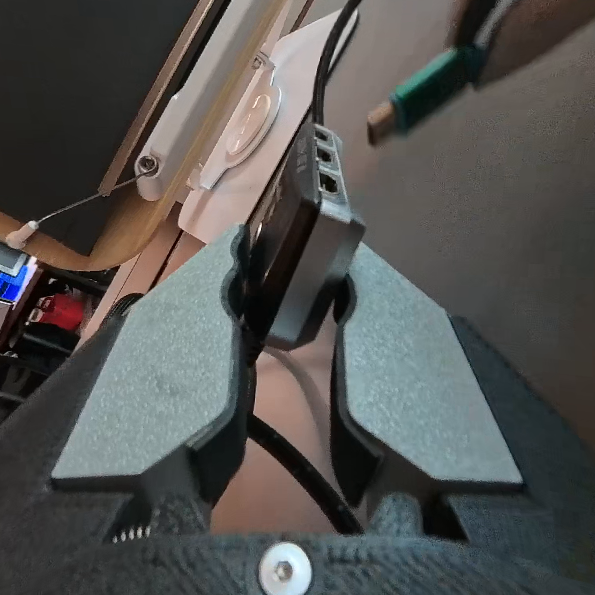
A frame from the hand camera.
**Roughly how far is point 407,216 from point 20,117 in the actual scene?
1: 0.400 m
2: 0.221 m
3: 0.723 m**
2

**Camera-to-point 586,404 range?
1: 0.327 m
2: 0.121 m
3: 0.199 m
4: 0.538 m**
2

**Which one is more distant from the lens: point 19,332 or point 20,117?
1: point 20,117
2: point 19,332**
2

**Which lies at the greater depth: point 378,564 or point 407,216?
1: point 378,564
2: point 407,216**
2

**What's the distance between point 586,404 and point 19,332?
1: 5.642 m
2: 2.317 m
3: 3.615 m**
2

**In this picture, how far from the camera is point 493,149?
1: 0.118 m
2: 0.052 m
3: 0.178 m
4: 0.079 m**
3

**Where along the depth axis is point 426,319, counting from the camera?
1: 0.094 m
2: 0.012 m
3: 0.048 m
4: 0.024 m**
1

